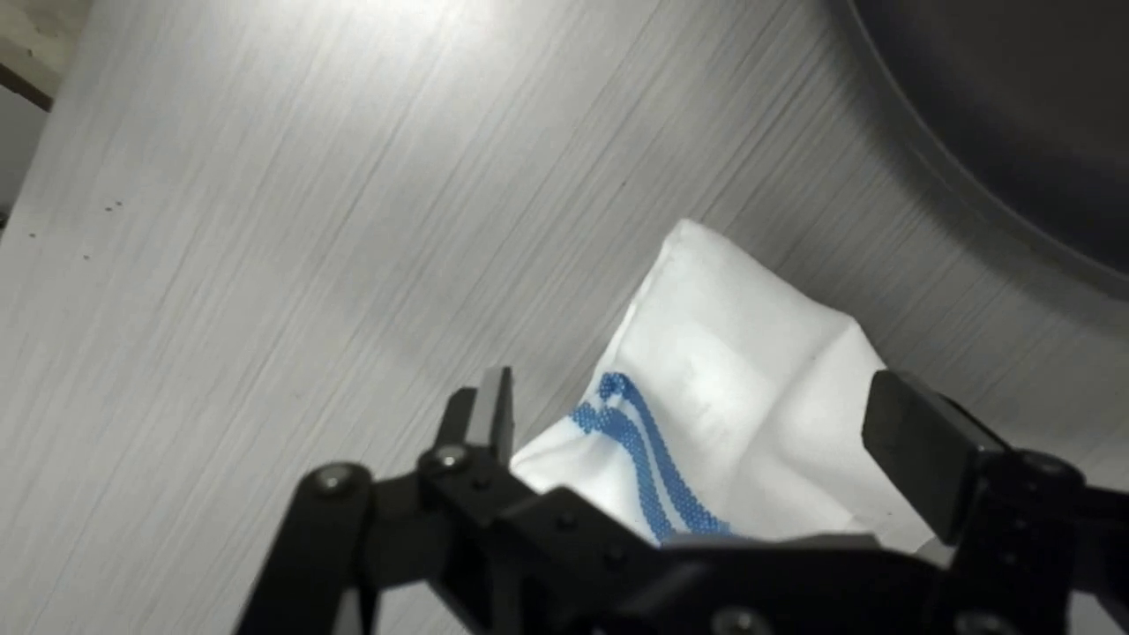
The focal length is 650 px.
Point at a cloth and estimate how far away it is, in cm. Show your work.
Location: (707, 442)
Endpoints: (606, 349), (921, 545)
Size in the image = sqrt((921 - 606)^2 + (545 - 349)^2) = 371 px
Real size ≈ 13.7 cm
Depth = focal length * real size / size in the image = 650 * 13.7 / 371 = 24.0 cm
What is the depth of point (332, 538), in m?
0.09
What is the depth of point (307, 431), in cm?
26.2
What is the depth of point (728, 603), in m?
0.07
